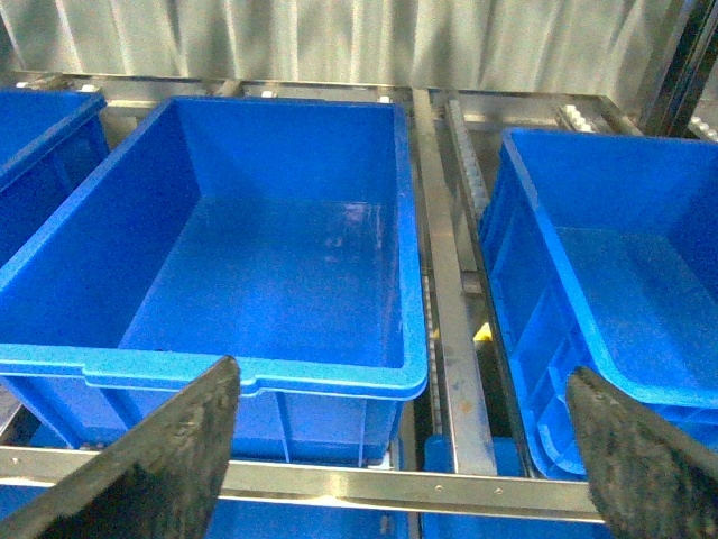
### 60 inches: is the spot at column 398, row 124 farther than that from the camera? (Y/N)
N

### 10 inches: is the spot at column 71, row 253 farther than that from the camera? (Y/N)
Y

### 6 inches: is the spot at column 690, row 505 farther than that from the camera? (Y/N)
N

